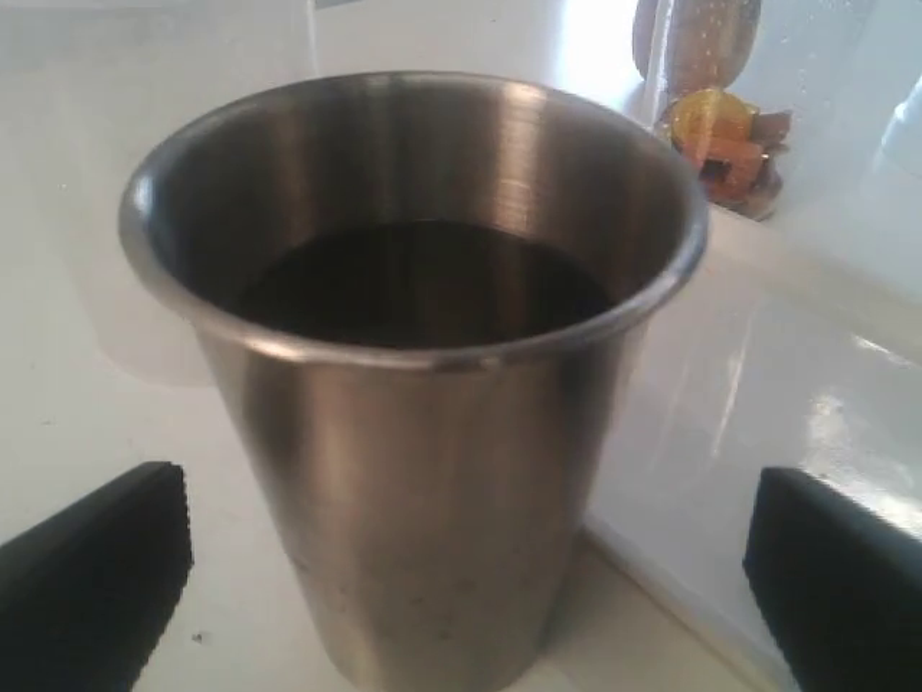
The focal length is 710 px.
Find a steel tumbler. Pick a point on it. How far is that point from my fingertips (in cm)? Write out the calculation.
Where the fingertips would meet: at (468, 503), depth ≈ 12.0 cm
Steel tumbler: at (419, 389), depth ≈ 8.0 cm
Ahead = object depth - fingertip depth = 8.0 - 12.0 = -4.0 cm
Right of the fingertips ≈ -0.6 cm
Down from the fingertips ≈ -2.3 cm
Straight-line distance = sqrt(ahead^2 + right^2 + down^2) = sqrt((-4.0)^2 + (-0.6)^2 + (-2.3)^2) = 4.7 cm
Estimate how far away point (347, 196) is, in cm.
14.9
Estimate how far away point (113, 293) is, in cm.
21.7
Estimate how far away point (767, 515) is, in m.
0.114
